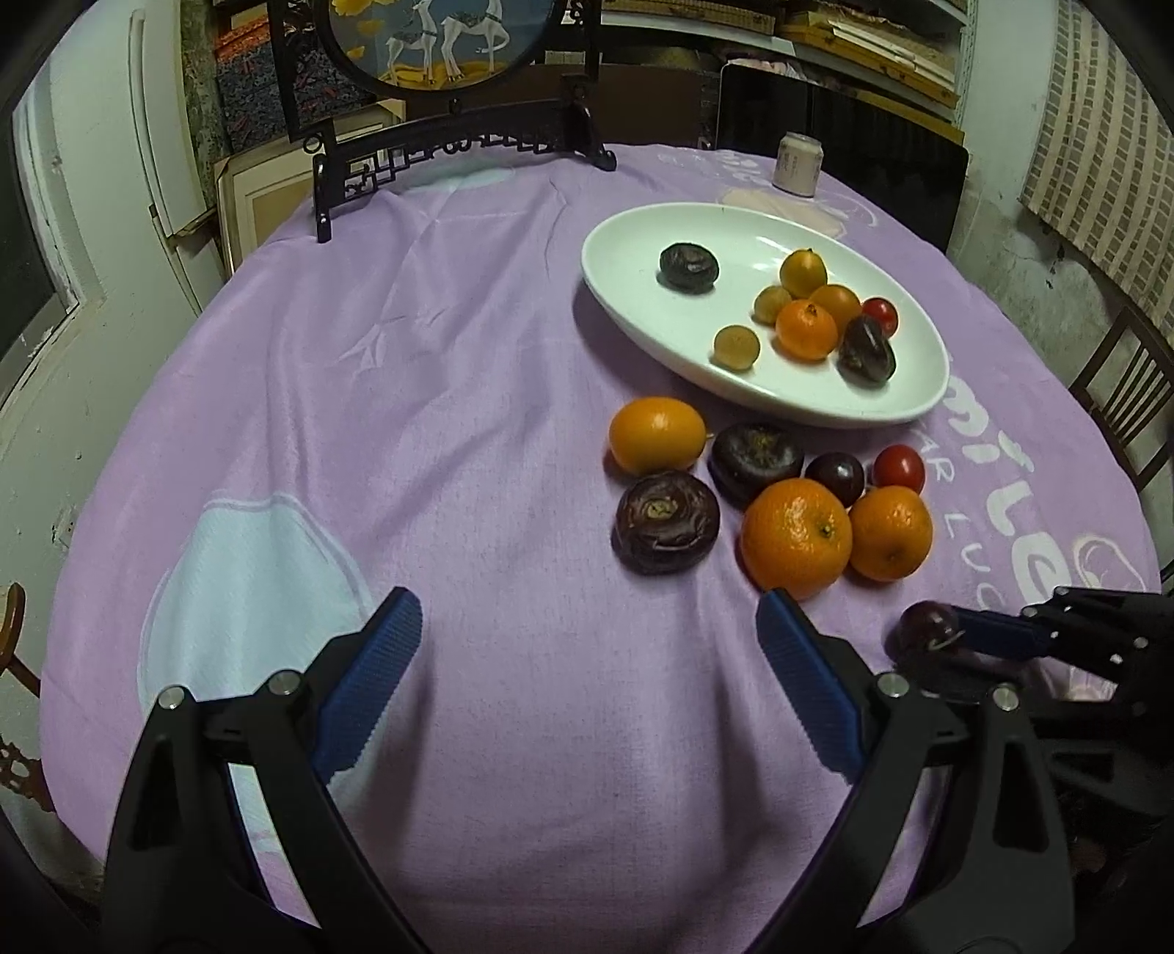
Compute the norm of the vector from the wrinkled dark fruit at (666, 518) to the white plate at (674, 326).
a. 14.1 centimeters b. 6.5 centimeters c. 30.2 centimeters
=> a. 14.1 centimeters
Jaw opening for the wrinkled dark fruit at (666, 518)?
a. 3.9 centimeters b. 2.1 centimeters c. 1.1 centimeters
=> a. 3.9 centimeters
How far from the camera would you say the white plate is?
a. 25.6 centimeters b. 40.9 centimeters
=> a. 25.6 centimeters
